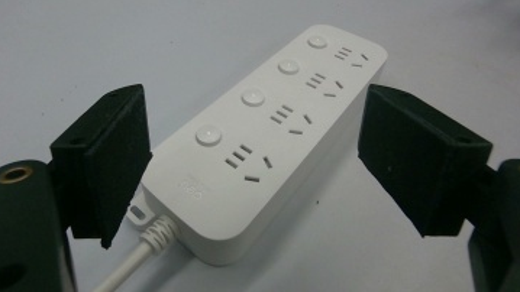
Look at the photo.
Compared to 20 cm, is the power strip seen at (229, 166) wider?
no
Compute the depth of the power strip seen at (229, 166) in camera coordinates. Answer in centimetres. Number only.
16.7
